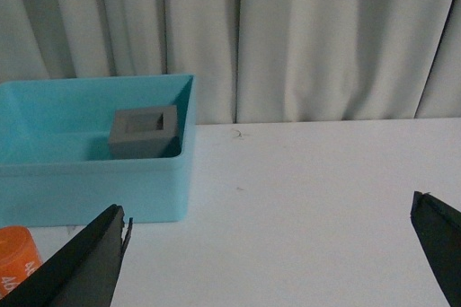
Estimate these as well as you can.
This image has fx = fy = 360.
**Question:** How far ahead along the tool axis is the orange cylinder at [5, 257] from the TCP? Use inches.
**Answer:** Something like 5.0 inches.

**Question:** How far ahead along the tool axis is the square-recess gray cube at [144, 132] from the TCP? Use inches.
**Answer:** Something like 12.7 inches.

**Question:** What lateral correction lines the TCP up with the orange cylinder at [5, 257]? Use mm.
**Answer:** Probably 194 millimeters to the left.

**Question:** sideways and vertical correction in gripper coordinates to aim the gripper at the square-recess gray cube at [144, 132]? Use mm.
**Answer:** Go 114 millimeters to the left and 169 millimeters down.

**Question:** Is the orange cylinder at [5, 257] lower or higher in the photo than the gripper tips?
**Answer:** In the photo, the orange cylinder at [5, 257] appears lower than the gripper tips.

